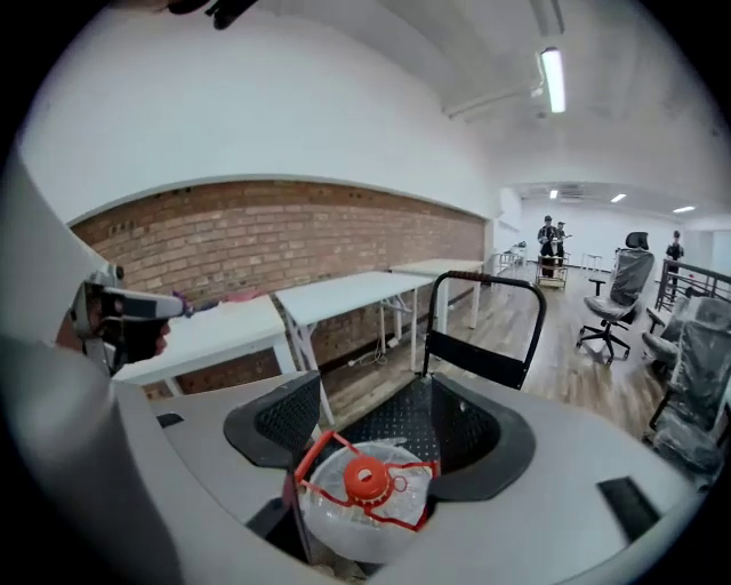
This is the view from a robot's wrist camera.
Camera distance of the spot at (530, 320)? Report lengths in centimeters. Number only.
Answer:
175.1
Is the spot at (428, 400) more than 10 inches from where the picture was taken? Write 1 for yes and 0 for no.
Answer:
1
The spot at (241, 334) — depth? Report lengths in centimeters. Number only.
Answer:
45.9
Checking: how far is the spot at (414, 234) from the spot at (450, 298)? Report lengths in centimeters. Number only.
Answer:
126.5
